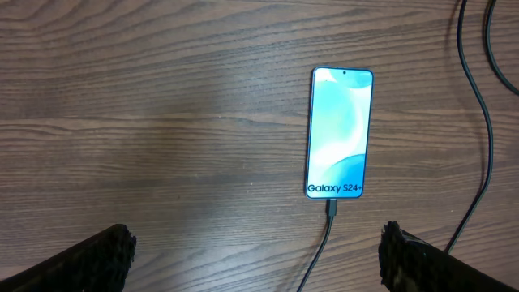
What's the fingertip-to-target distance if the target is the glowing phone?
246 mm
